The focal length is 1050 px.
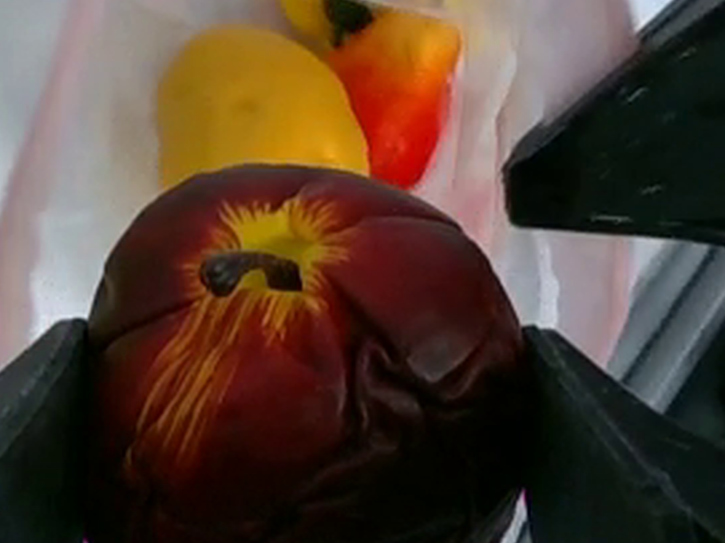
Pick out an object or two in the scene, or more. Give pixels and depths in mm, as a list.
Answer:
- dark red apple (303, 453): 118 mm

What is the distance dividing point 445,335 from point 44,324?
0.258 meters

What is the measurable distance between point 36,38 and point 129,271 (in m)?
0.256

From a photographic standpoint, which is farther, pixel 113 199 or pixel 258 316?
pixel 113 199

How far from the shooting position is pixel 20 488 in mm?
98

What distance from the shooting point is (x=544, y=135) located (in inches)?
6.94

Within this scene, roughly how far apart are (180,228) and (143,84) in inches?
10.17

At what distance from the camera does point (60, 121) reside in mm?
364

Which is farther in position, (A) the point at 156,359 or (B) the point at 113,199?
(B) the point at 113,199

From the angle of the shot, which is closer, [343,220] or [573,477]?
[573,477]

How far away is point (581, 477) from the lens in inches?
4.34

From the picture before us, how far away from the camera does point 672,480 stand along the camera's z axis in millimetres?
92

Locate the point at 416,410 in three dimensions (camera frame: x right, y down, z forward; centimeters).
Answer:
(0.6, 1.6, 12.3)

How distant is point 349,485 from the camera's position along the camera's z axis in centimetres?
12.0

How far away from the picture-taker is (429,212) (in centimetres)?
14.3

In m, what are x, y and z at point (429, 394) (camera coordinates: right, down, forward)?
(0.008, 0.014, 0.124)

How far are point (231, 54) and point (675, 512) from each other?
0.267m

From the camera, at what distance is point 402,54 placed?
363 mm
